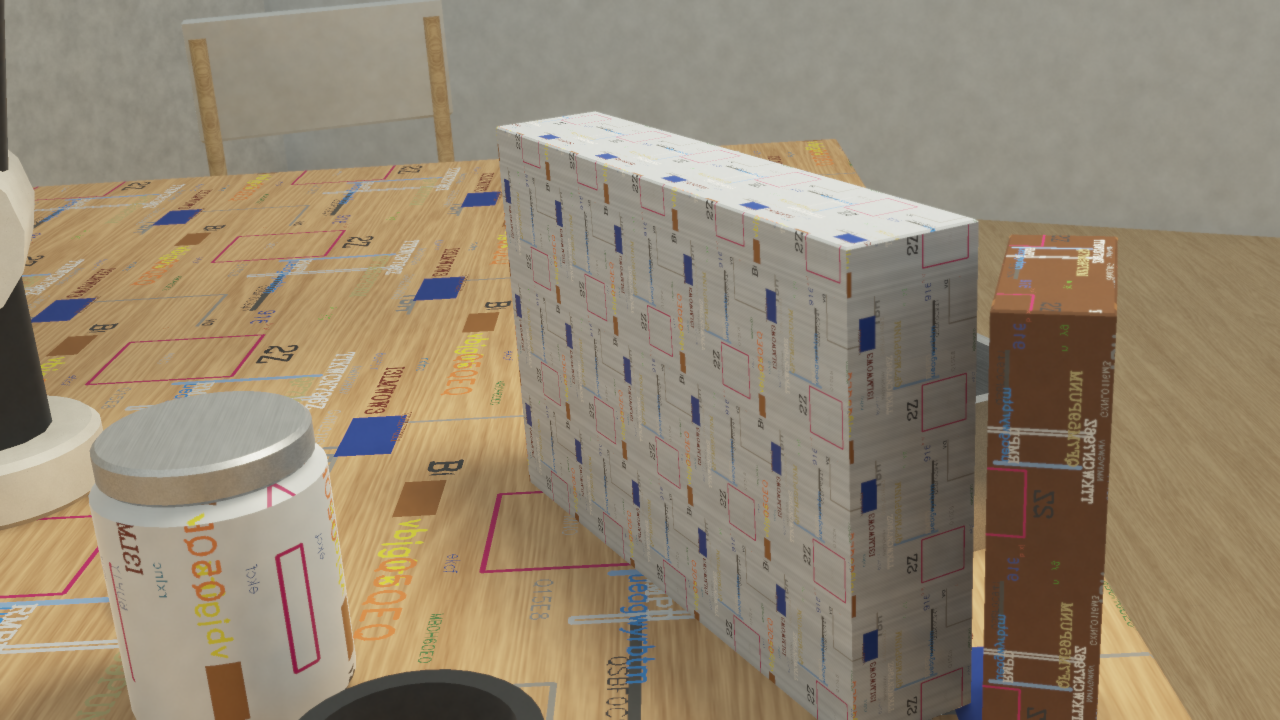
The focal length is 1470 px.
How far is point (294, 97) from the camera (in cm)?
242.9
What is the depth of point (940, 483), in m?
0.519
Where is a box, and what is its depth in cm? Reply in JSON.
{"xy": [756, 400], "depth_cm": 54.4}
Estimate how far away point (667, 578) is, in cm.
64.8
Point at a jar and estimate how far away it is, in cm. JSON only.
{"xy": [222, 558], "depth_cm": 53.2}
